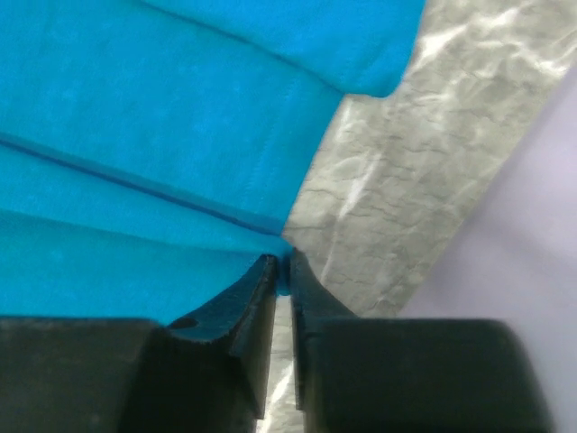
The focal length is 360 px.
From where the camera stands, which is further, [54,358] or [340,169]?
[340,169]

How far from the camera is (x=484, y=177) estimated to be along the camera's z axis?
162 mm

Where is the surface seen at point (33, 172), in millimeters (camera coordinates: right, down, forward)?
(-94, -15, 126)

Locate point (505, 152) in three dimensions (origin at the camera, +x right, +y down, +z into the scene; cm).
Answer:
(9.5, -2.8, 15.8)

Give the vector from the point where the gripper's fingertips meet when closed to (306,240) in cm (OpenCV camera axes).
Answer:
(1.0, -0.7, 0.8)

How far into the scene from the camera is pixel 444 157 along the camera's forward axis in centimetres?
15.4

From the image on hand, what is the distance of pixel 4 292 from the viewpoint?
14.0 cm

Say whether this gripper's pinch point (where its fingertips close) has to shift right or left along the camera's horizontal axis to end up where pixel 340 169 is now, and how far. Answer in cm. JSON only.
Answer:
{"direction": "right", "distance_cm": 2.4}

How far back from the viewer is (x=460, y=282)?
184 millimetres

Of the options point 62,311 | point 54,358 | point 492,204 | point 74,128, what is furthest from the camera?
point 492,204

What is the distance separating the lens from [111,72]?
0.120m

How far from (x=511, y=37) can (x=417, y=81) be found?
0.041 m

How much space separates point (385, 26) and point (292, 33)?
0.109 feet

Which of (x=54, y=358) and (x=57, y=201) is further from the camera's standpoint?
(x=57, y=201)

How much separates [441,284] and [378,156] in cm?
8.1

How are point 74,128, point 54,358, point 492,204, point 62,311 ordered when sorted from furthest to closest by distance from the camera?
point 492,204 > point 62,311 > point 74,128 > point 54,358

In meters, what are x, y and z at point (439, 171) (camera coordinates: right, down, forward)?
(0.064, -0.019, 0.156)

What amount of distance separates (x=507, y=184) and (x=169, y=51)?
157 mm

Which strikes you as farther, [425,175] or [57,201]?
[425,175]

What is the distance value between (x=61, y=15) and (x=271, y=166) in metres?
0.083

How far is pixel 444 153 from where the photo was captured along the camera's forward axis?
153mm

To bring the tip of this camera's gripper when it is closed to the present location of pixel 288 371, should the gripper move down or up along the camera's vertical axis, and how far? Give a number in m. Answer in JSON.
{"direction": "down", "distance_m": 0.064}

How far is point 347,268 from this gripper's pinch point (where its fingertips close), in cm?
3.5

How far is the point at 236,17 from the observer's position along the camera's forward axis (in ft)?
0.381

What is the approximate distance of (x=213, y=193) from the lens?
14.1cm

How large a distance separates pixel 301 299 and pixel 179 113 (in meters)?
0.082

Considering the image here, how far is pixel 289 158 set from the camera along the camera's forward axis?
140 millimetres
